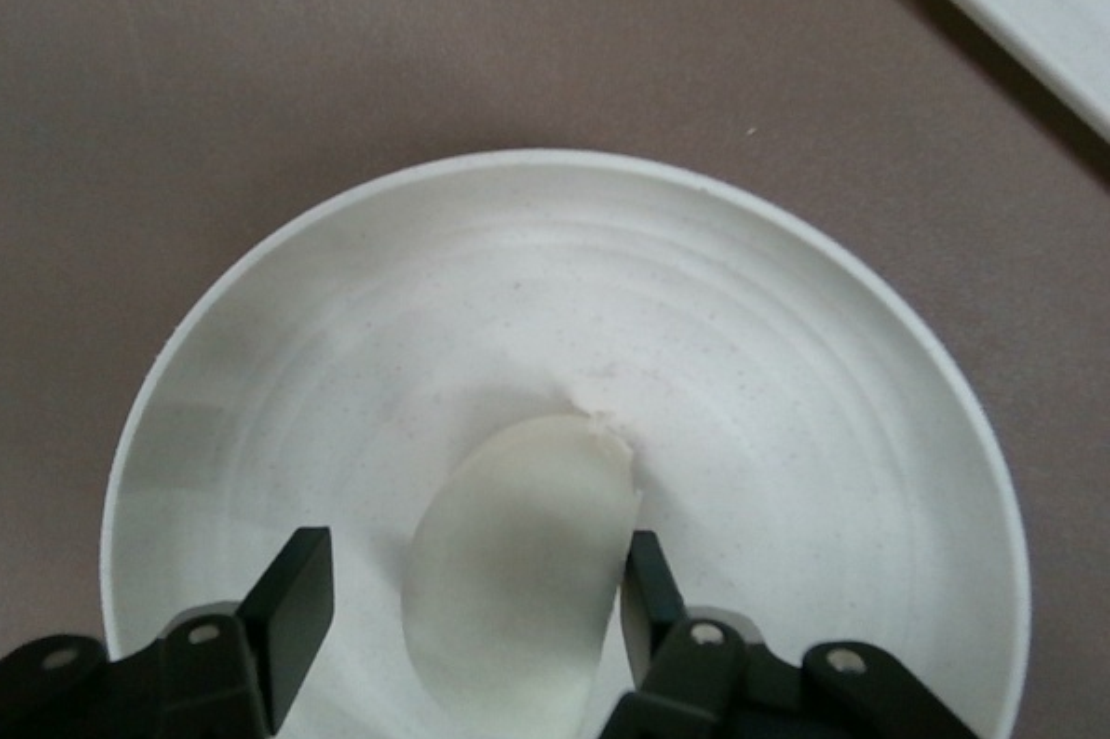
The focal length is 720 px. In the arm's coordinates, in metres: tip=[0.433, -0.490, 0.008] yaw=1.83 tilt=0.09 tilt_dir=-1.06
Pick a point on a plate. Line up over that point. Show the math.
Plate: at (462, 298)
Spot straight below the gripper: (474, 589)
Offset right in the picture ≈ -0.002 m
Offset up in the picture ≈ 0.066 m
Picture right, in the arm's axes = (cos(yaw), sin(yaw)) = (cos(1.83), sin(1.83)) = (-0.256, 0.967)
Picture up, in the arm's axes = (-sin(yaw), cos(yaw)) = (-0.967, -0.256)
Move = offset right · picture right + offset up · picture up = -0.002 · (-0.256, 0.967) + 0.066 · (-0.967, -0.256) = (-0.063, -0.019) m
Goal = tip + move = (0.433, -0.490) + (-0.063, -0.019) = (0.370, -0.509) m
Length of the move = √((-0.063)² + (-0.019)²) = 0.066 m
Lined up to begin with (within 0.02 m)? 0.066 ≥ 0.02, so no
